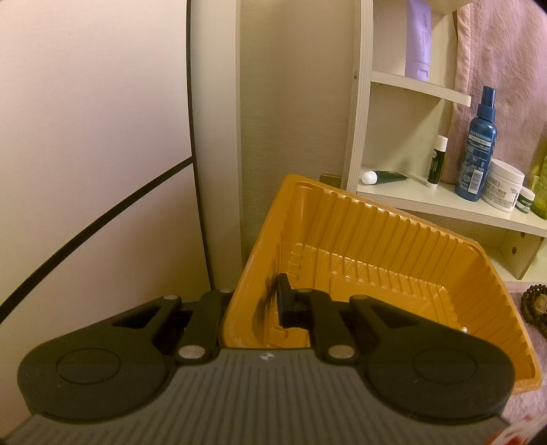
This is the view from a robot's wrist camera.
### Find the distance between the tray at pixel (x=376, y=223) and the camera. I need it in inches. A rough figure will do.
~10 inches

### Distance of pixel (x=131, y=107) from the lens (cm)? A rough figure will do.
~21 centimeters

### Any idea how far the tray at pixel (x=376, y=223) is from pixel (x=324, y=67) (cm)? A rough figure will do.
~22 centimeters

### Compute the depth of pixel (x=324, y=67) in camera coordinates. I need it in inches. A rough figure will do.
~12 inches

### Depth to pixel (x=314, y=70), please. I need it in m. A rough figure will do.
~0.30 meters

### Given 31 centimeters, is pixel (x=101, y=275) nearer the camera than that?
yep

